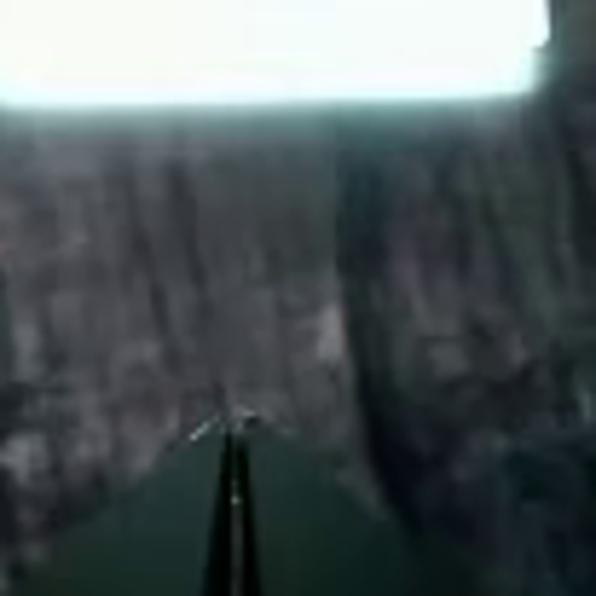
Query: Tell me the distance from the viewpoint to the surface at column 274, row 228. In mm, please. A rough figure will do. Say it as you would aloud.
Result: four hundred seventy-nine millimetres
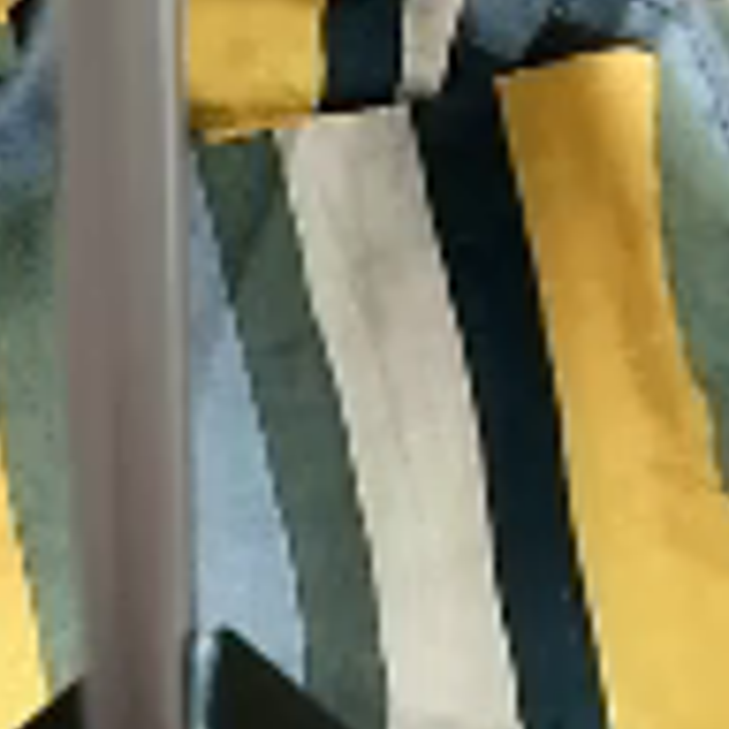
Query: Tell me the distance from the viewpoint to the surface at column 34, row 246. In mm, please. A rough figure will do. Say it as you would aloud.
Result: two hundred eighty-one millimetres
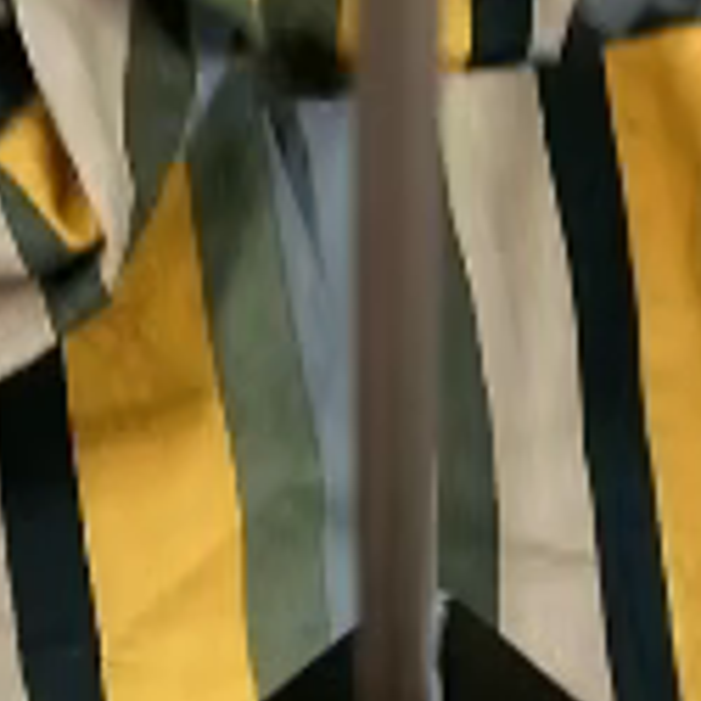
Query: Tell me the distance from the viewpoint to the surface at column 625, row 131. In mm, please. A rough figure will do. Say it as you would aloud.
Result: two hundred eighty-six millimetres
